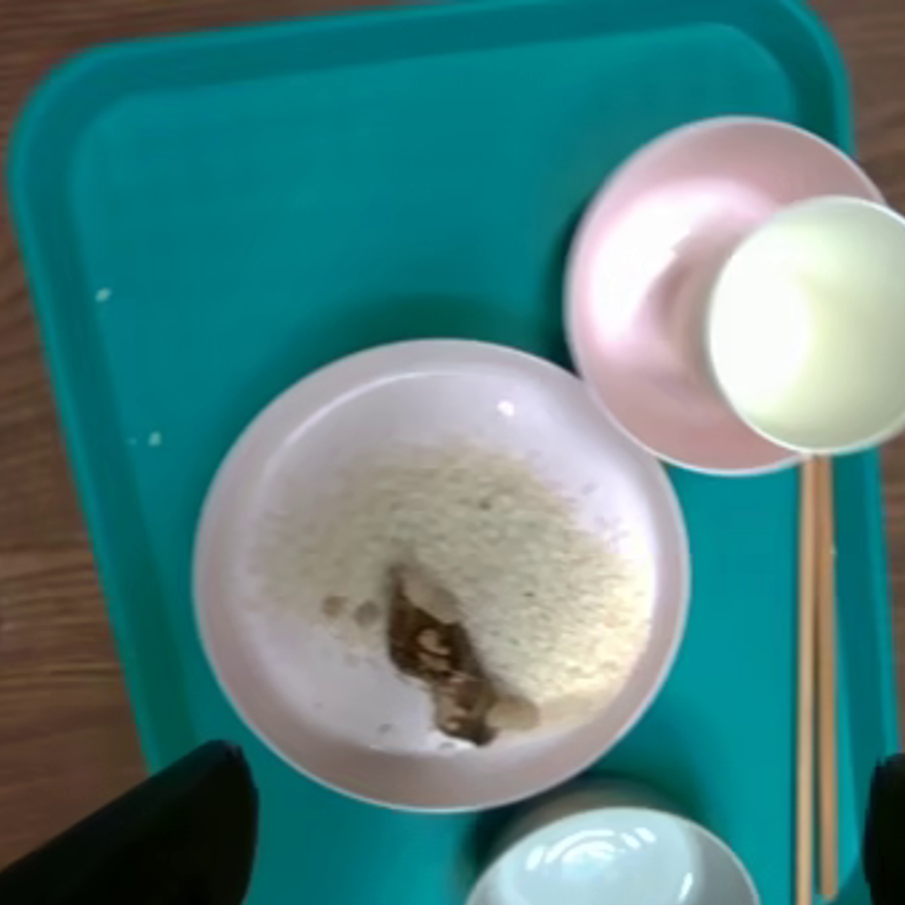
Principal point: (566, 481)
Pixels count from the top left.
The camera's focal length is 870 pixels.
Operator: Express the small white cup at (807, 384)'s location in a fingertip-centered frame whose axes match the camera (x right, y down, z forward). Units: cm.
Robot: 8.0, -6.5, 18.5
